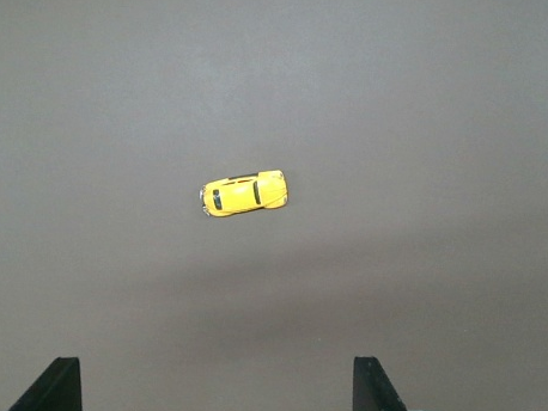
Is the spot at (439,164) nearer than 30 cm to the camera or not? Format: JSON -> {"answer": false}
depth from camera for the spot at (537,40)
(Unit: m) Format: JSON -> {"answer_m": 0.592}
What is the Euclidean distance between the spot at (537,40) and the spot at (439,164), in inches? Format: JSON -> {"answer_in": 7.7}
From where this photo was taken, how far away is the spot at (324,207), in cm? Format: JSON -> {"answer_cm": 60.9}
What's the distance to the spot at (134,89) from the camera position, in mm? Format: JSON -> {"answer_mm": 579}
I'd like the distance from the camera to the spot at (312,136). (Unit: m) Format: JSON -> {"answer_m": 0.597}
